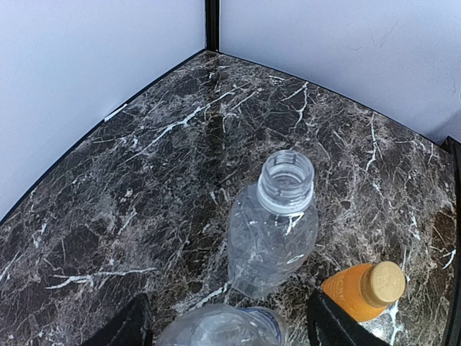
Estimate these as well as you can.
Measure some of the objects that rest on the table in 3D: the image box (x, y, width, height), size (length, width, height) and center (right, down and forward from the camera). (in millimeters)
clear plastic bottle: [228, 150, 90, 148]; [59, 44, 206]; [25, 70, 200] mm

